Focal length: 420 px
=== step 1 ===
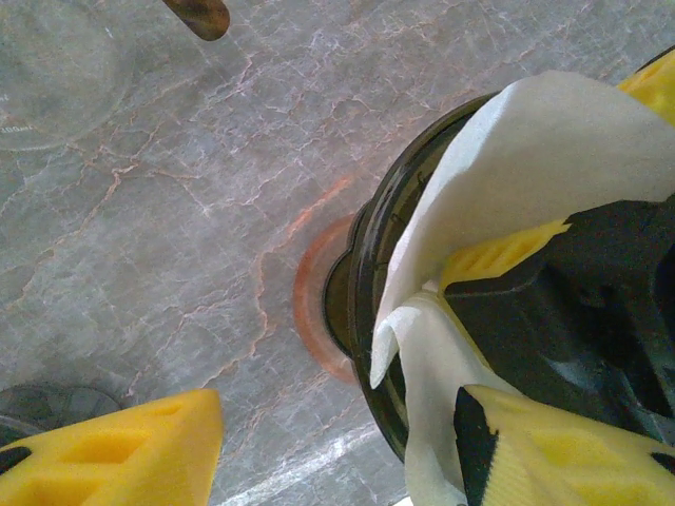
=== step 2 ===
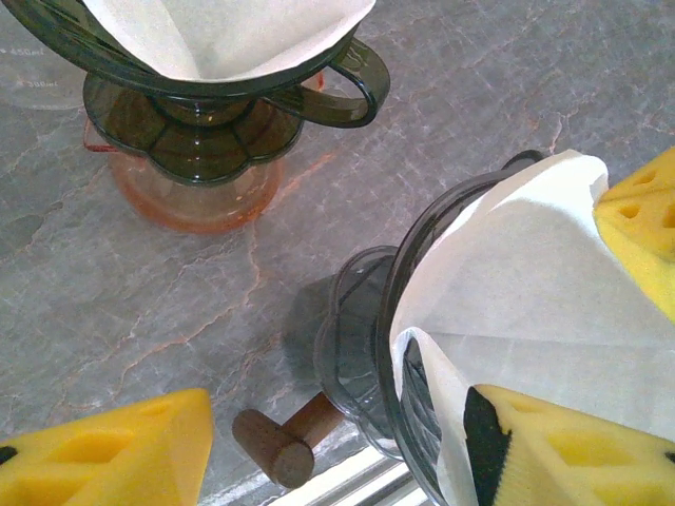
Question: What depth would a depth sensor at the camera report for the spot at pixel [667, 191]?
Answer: approximately 104 mm

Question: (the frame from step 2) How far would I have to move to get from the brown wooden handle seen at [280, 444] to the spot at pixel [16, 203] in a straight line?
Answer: approximately 202 mm

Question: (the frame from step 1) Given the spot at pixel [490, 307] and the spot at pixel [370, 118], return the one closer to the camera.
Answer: the spot at pixel [490, 307]

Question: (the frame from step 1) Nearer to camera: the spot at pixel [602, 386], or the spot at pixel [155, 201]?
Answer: the spot at pixel [602, 386]

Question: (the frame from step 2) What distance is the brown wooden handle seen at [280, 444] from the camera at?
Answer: approximately 170 mm

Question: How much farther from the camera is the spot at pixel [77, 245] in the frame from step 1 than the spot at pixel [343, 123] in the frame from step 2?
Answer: 75 mm

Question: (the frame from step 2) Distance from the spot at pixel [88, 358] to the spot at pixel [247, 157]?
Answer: approximately 151 mm

